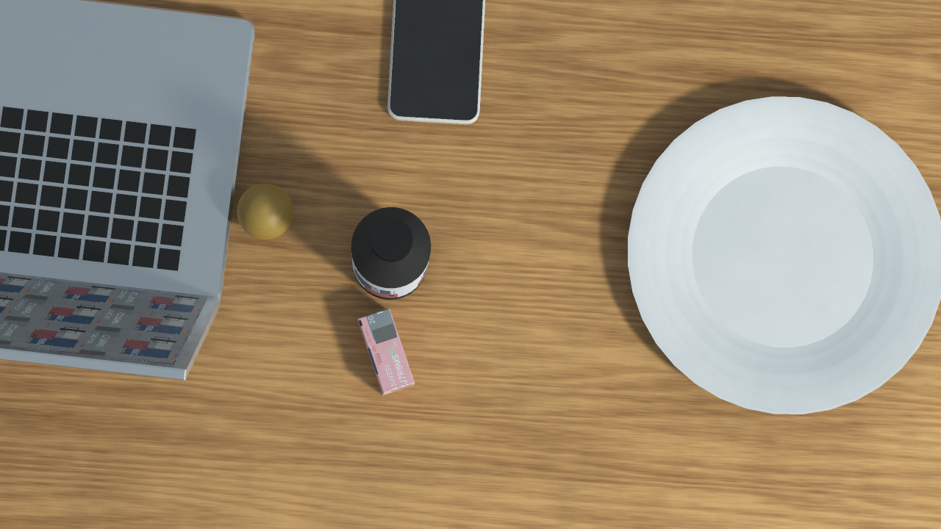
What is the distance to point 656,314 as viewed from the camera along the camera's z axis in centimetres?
154.9

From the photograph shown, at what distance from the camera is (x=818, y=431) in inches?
61.48

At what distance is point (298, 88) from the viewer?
5.165 ft

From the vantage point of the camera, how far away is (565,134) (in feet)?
5.184

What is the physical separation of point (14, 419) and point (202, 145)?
253 mm

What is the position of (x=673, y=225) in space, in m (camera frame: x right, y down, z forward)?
(0.158, -0.031, 1.565)

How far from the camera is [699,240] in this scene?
157.1 centimetres

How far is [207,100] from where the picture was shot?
61.32 inches

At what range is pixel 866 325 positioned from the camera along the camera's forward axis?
1.565m

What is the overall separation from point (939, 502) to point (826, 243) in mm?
219

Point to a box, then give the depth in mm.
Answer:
(386, 351), 1527 mm

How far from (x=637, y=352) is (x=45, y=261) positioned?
46.0cm

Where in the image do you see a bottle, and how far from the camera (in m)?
[390, 253], 1.425 m

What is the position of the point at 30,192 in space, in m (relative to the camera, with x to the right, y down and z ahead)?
(-0.337, -0.055, 1.541)

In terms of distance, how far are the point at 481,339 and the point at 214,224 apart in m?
0.225

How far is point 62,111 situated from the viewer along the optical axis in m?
1.551
